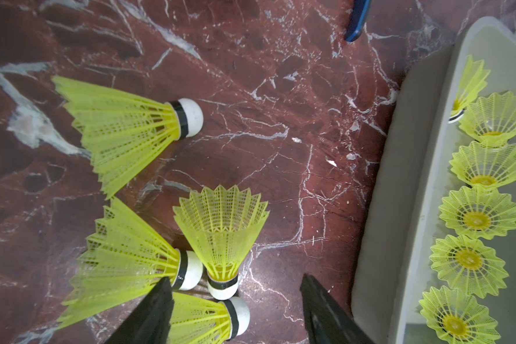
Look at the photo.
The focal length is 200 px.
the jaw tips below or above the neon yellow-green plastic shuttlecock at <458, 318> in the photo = Above
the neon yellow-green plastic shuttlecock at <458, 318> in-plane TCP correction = Right: 30 centimetres, down: 20 centimetres
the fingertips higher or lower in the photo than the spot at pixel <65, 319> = Higher
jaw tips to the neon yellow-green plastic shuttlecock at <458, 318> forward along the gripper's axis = 9 centimetres
